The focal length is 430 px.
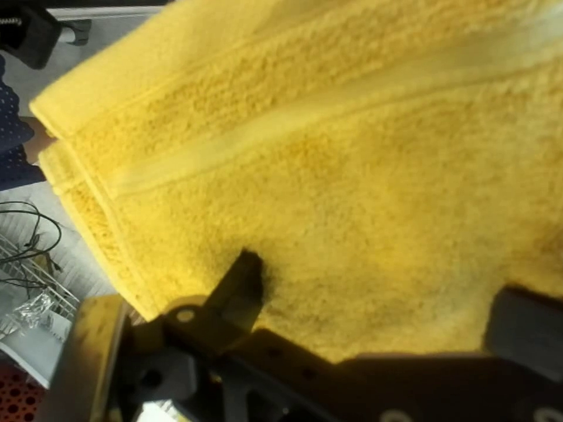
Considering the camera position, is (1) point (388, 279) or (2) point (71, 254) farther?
(2) point (71, 254)

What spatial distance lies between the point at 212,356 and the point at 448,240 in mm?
73

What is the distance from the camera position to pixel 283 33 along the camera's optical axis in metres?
0.114

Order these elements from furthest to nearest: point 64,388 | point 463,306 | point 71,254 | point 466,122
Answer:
point 71,254
point 463,306
point 466,122
point 64,388

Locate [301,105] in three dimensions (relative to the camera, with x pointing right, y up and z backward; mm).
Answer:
(6, 29, -117)

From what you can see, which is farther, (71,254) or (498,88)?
(71,254)

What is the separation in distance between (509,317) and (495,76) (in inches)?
2.65

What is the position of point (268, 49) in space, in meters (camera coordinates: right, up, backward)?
(-0.003, 0.043, -0.116)

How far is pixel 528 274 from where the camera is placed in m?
0.120

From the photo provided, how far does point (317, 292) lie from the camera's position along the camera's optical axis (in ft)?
0.462

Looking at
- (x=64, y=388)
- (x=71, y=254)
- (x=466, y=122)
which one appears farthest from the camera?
(x=71, y=254)

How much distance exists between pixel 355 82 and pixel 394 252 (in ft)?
0.165

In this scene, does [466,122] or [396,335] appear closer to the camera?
[466,122]

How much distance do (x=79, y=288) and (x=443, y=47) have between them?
4.705 feet

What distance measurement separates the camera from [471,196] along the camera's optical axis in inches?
4.54

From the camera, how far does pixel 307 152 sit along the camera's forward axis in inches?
4.79

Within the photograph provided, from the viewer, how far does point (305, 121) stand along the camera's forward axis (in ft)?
0.387

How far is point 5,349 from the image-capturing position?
3.697ft

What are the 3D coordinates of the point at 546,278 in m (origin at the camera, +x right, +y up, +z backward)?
(0.074, -0.019, -0.117)

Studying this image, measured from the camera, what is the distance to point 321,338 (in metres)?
0.145

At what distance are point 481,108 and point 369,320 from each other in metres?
0.073

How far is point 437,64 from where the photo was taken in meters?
0.103

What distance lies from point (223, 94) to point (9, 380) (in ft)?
4.219
